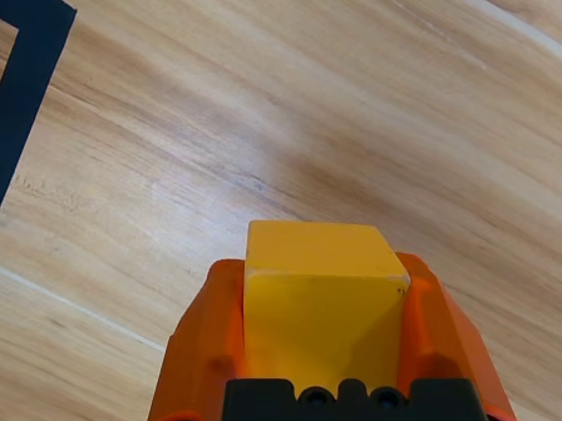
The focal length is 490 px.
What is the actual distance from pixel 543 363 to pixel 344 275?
0.189m

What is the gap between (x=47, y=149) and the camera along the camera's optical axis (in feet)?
0.771

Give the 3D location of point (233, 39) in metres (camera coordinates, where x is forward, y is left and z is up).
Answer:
(0.220, 0.020, 0.074)

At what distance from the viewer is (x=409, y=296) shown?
0.120 meters

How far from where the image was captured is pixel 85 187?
23.8 cm

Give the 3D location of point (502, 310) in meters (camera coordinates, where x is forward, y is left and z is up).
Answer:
(0.242, -0.112, -0.050)

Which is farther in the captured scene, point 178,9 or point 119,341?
point 119,341

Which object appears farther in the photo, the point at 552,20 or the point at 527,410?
the point at 527,410

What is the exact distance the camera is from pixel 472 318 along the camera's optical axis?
0.244m

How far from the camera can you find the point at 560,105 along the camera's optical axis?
0.219 meters

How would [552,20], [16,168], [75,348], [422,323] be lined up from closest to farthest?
[422,323]
[552,20]
[16,168]
[75,348]

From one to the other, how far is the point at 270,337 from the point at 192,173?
127 millimetres

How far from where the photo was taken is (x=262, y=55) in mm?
221

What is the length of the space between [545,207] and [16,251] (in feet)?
0.850

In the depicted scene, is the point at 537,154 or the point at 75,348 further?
the point at 75,348

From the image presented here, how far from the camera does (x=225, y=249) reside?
0.242 metres

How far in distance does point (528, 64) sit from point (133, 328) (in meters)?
0.227

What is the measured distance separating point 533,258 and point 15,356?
273 millimetres

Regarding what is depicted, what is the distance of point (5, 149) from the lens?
23.6cm

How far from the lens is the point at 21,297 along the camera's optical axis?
253mm

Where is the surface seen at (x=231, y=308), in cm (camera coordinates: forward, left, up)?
(11.9, 1.2, -2.4)

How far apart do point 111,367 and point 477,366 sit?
0.216 m

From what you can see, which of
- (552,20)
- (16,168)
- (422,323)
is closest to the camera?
(422,323)
